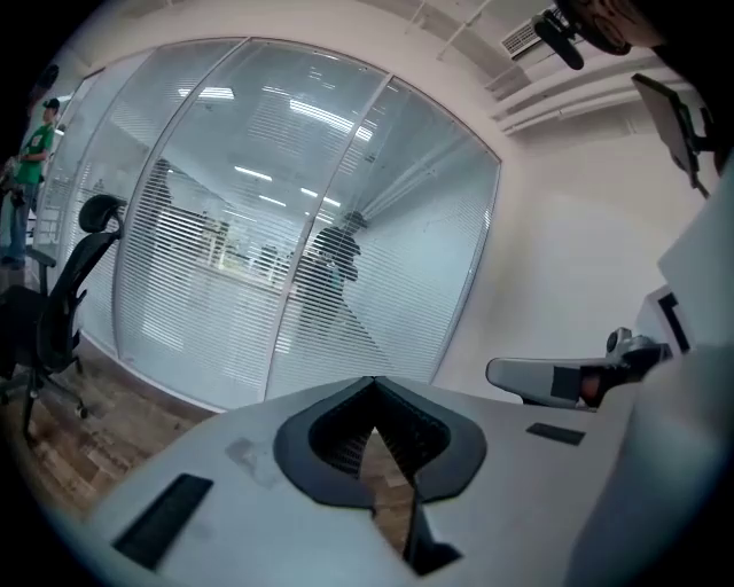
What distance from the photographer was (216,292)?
654mm

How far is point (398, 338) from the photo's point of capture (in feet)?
3.266

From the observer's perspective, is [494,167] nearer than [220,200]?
No

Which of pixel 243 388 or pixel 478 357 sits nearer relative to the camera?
pixel 243 388

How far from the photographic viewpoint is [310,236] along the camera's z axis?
2.466ft

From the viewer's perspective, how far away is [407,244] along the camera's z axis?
91.5 centimetres

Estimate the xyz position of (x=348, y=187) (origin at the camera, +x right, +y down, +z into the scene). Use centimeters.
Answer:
(-10.4, -51.3, 76.4)

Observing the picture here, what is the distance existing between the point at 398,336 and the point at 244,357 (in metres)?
0.844

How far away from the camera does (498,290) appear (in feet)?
3.538

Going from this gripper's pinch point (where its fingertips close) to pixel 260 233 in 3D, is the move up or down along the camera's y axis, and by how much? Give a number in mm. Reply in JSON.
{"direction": "up", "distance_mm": 321}

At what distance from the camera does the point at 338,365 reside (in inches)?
35.56

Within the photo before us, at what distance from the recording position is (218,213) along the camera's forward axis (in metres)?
0.599

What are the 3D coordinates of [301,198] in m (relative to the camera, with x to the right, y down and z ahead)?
(-0.313, -0.431, 0.708)

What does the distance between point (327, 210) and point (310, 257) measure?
0.775 feet

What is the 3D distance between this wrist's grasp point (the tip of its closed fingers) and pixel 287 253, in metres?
0.767

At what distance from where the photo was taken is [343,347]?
2.937ft

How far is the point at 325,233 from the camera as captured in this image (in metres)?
0.774

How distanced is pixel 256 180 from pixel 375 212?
59.4cm

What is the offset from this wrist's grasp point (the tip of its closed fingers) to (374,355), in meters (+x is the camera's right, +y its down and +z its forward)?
(0.021, 0.313, 0.854)

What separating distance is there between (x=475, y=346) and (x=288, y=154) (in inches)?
63.93

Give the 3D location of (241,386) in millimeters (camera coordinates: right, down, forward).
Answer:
(-696, 514, 748)

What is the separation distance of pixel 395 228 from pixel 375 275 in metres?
0.271

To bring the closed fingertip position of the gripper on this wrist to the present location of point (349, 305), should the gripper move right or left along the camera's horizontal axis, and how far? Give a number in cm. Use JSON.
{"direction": "left", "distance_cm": 11.0}

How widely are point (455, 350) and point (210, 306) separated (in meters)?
1.526
